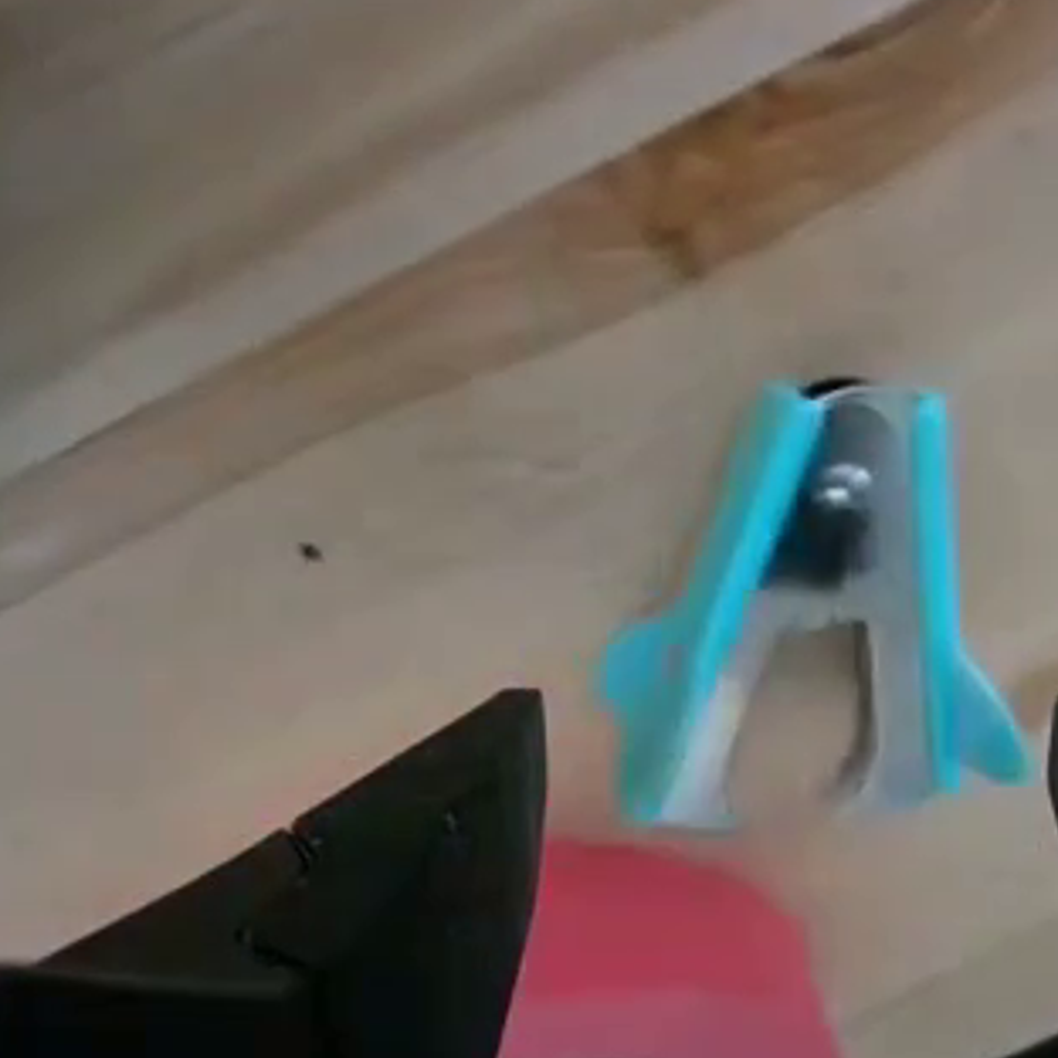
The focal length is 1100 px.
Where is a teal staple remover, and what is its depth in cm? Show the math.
Location: (829, 544)
Opposite edges: (622, 633), (953, 576)
Size in pixels = √((953 - 622)² + (633 - 576)²) = 336 px
Actual size ≈ 4.5 cm
Distance from the camera = focal length × actual size / size in pixels = 1100 × 4.5 / 336 = 14.7 cm
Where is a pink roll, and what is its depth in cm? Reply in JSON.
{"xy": [669, 985], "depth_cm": 15.8}
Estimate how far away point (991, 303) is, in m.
0.133
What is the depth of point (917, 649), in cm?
14.7
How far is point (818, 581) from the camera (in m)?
0.139
